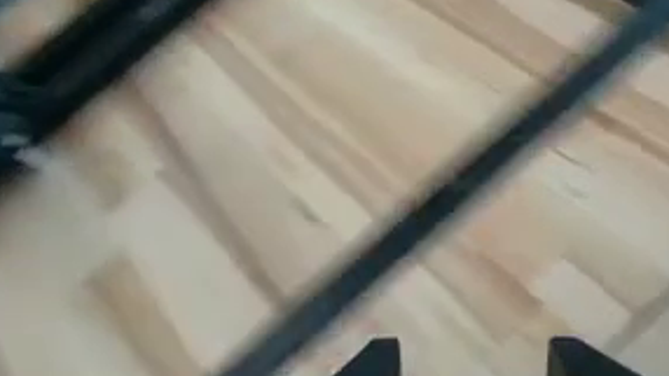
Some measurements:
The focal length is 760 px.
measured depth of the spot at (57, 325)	440 millimetres
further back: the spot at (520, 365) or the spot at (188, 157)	the spot at (188, 157)
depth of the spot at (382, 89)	442 millimetres
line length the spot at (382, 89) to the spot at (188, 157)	127 millimetres
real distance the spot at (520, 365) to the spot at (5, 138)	370 millimetres
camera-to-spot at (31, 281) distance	470 millimetres
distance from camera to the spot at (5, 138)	518 millimetres
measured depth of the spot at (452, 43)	442 millimetres
